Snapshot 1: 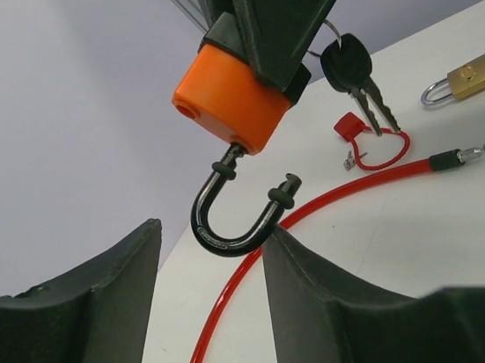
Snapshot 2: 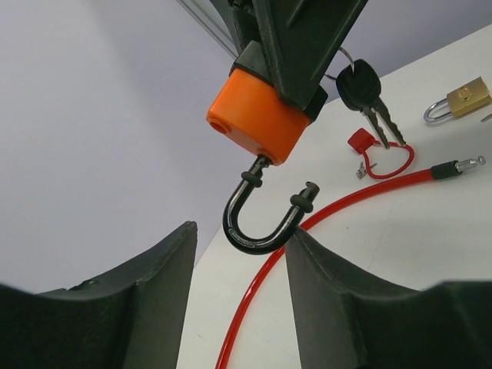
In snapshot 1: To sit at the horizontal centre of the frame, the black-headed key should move left.
